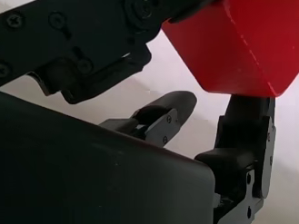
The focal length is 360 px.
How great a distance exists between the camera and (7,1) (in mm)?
646

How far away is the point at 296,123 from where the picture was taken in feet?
1.34

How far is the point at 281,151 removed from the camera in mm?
588

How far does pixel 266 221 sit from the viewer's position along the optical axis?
99.6 centimetres
